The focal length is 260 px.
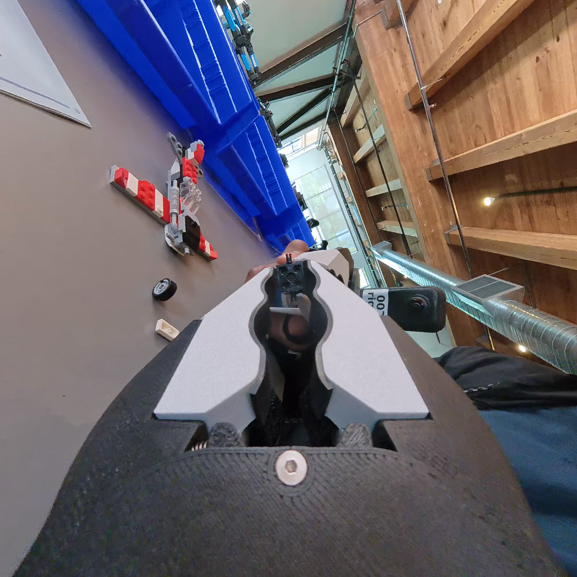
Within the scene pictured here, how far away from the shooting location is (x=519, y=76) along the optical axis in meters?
2.714

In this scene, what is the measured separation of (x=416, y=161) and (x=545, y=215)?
2190 millimetres

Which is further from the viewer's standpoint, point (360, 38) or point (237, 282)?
point (360, 38)

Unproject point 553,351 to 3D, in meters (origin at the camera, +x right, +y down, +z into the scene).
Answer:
(2.386, 0.570, 2.330)

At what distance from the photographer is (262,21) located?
3.714 metres

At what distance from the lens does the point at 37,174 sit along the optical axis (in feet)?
0.414

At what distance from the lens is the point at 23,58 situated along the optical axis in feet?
0.479

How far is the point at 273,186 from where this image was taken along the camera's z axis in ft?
1.839

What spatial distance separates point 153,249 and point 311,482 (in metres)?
0.185

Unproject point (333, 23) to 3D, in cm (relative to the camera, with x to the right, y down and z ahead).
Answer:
(73.9, -439.0, 439.7)

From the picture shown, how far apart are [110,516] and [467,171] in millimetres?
5196

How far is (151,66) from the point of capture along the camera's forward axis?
277 millimetres

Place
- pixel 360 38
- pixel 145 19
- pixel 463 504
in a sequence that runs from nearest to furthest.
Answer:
pixel 463 504 < pixel 145 19 < pixel 360 38

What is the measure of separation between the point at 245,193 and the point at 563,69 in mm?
3565

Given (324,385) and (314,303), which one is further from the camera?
(314,303)

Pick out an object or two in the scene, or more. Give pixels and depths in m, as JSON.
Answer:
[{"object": "grey table", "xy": [63, 284], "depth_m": 0.116}, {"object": "instruction sheet", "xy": [20, 56], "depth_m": 0.145}, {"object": "black wheel", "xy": [164, 289], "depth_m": 0.165}]

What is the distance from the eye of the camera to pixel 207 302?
0.763 feet

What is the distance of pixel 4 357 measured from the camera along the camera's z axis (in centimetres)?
8.6
